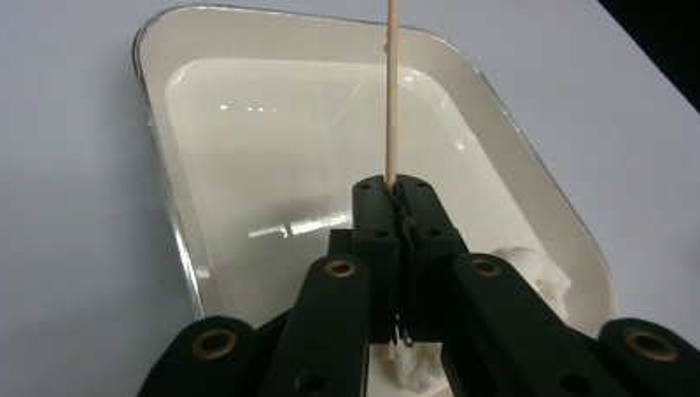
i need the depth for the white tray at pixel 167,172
9.6 cm from the camera.

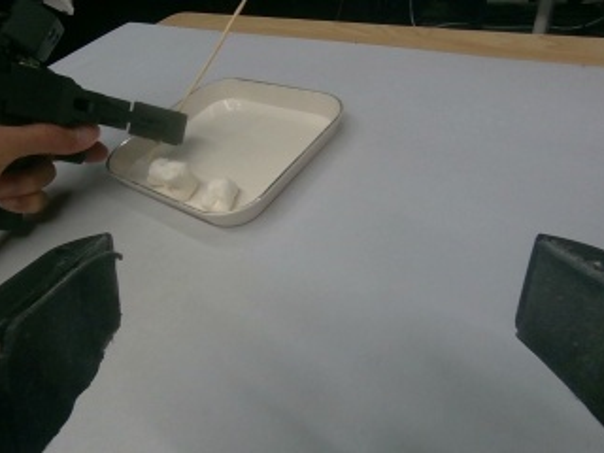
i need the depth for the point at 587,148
26.9 cm from the camera.

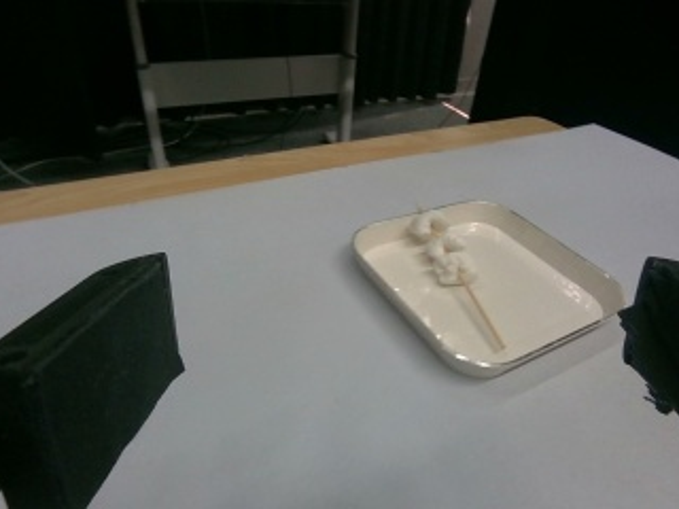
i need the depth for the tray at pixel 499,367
24.9 cm from the camera.

